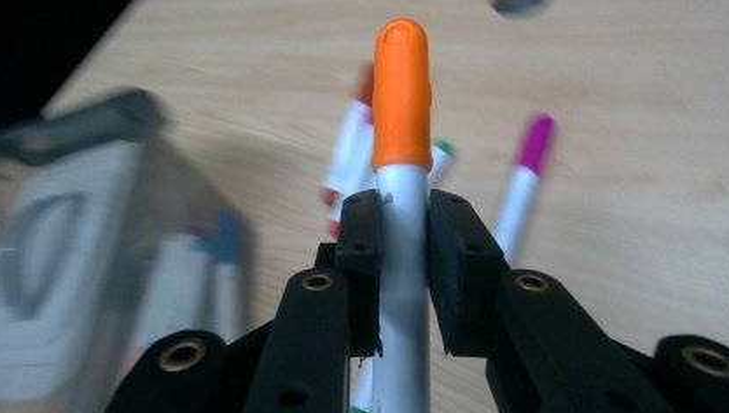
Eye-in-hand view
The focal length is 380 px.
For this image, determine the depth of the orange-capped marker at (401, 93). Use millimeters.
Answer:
104mm
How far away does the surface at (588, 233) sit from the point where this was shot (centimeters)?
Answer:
22.2cm
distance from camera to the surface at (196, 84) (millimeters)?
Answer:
421mm
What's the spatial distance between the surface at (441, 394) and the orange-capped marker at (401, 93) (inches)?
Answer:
6.8in
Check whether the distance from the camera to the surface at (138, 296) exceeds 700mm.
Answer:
no
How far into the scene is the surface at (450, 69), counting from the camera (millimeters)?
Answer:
315mm
